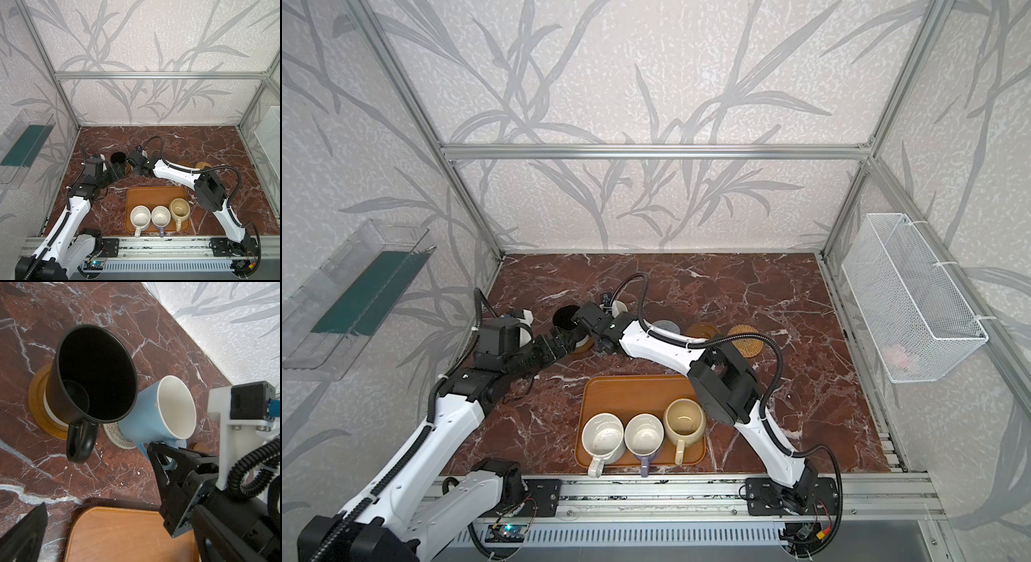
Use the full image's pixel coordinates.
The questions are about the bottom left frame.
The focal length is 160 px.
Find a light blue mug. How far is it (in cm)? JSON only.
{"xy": [148, 415], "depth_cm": 20.5}
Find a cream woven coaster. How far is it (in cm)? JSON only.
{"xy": [114, 437], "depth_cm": 27.0}
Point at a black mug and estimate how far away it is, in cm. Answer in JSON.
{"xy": [96, 380], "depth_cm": 21.8}
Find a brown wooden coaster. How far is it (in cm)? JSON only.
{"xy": [37, 400], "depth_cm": 20.8}
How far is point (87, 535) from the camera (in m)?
0.23
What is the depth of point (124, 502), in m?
0.28
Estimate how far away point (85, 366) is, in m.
0.20
